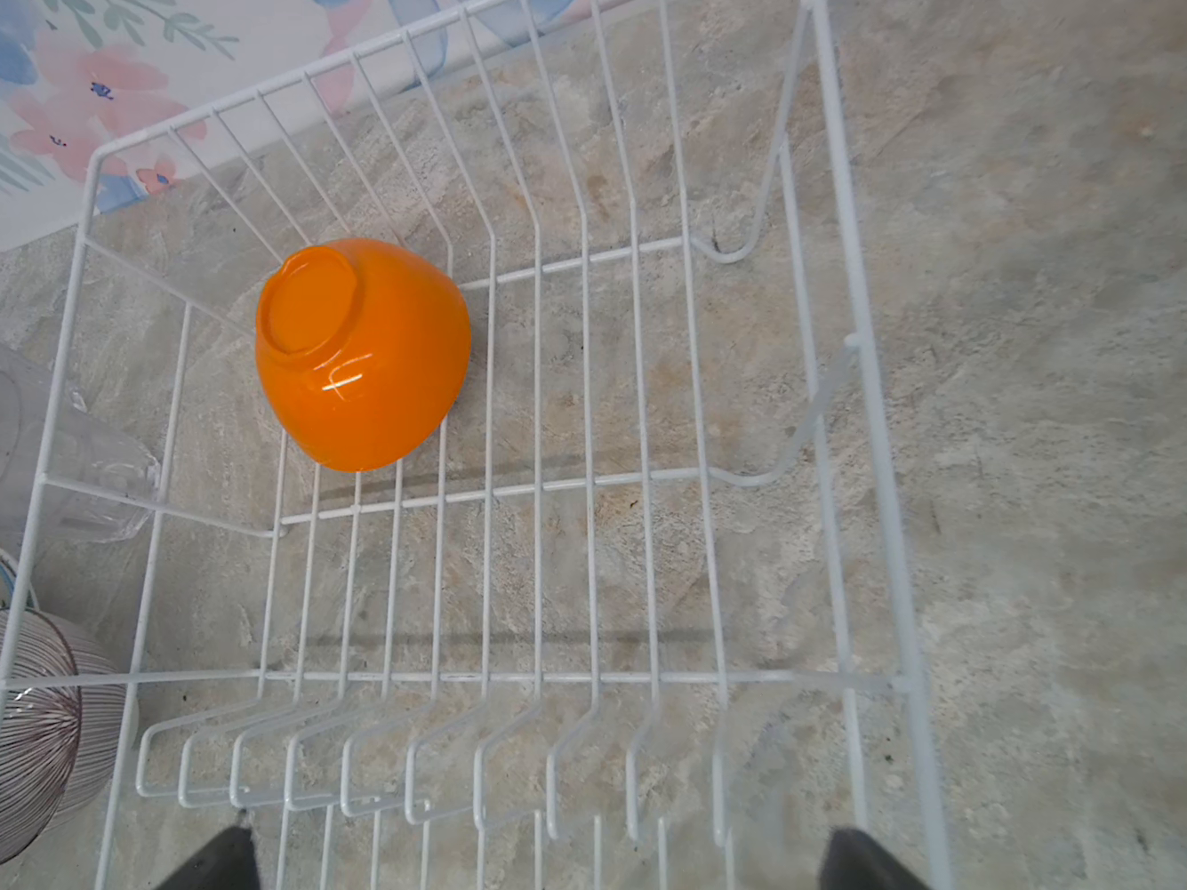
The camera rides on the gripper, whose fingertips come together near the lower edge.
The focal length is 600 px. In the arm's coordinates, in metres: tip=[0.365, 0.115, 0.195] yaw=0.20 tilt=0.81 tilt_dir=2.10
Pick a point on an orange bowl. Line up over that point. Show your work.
Orange bowl: pixel (364, 315)
Spot straight below the gripper: (669, 764)
Gap right in the image ≈ -0.115 m
Gap up in the image ≈ 0.182 m
Image right, in the arm's axes = (cos(yaw), sin(yaw)) = (cos(0.20), sin(0.20)) = (0.980, 0.199)
Image up, in the arm's axes = (-sin(yaw), cos(yaw)) = (-0.199, 0.980)
Move = gap right * image right + gap up * image up = -0.115 * (0.980, 0.199) + 0.182 * (-0.199, 0.980) = (-0.149, 0.155) m
Target = tip + move = (0.365, 0.115) + (-0.149, 0.155) = (0.216, 0.270) m
Length of the move = sqrt((-0.149)^2 + 0.155^2) = 0.215 m
Lined up before moving (within 0.02 m)? 0.215 >= 0.02, so no
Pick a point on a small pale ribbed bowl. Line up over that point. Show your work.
Small pale ribbed bowl: pixel (32, 793)
Spot straight below the gripper: (669, 764)
Gap right in the image ≈ -0.327 m
Gap up in the image ≈ -0.016 m
Image right, in the arm's axes = (cos(yaw), sin(yaw)) = (cos(0.20), sin(0.20)) = (0.980, 0.199)
Image up, in the arm's axes = (-sin(yaw), cos(yaw)) = (-0.199, 0.980)
Move = gap right * image right + gap up * image up = -0.327 * (0.980, 0.199) + (-0.016) * (-0.199, 0.980) = (-0.317, -0.081) m
Target = tip + move = (0.365, 0.115) + (-0.317, -0.081) = (0.048, 0.034) m
Length of the move = sqrt((-0.317)^2 + (-0.081)^2) = 0.327 m
Lined up before moving (within 0.02 m)? 0.327 >= 0.02, so no
